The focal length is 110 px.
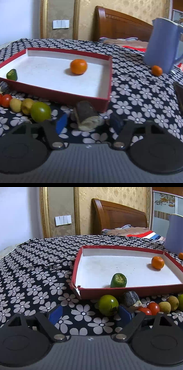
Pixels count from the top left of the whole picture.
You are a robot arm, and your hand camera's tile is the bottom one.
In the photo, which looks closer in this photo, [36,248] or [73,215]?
[36,248]

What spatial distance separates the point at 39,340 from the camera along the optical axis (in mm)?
51

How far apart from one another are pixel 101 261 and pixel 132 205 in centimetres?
208.9

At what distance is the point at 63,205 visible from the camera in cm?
80.1

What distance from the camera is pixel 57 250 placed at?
0.414 m

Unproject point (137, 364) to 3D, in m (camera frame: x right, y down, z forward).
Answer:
(0.022, 0.042, 0.034)

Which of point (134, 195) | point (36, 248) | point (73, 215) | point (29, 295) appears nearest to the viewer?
point (29, 295)

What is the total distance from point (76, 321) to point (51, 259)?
0.254 metres

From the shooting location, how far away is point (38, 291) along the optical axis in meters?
0.207

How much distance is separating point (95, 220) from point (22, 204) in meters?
0.844

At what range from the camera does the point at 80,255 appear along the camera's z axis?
295 millimetres

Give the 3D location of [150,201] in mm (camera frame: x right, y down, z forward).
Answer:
(1611, -2102, 1971)

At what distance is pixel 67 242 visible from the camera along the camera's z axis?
1.614 ft

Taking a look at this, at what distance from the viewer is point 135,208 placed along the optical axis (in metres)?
1.722

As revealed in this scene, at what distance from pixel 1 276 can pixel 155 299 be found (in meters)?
0.445

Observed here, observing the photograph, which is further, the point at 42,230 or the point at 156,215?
the point at 156,215

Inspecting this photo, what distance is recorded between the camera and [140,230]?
1.426 m
